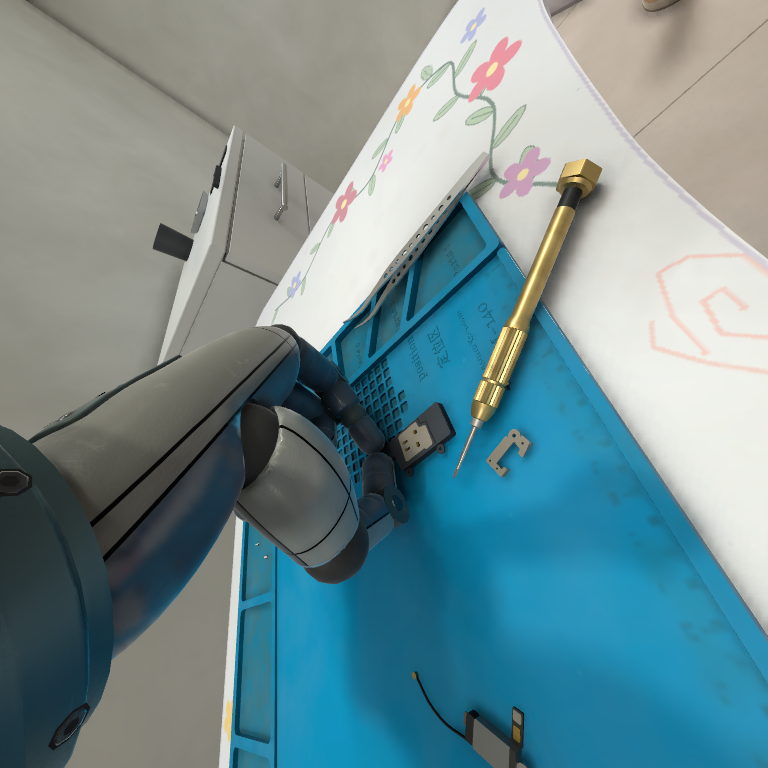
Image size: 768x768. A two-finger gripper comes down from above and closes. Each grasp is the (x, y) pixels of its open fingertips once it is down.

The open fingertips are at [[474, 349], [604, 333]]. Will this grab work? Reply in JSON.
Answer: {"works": false, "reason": "blocked"}

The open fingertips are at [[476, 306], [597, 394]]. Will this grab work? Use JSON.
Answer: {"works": true}

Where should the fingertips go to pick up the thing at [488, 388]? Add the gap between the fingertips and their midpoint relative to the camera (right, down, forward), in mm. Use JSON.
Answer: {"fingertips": [[502, 314], [574, 348]], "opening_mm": 34, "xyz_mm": [56, -20, 120]}

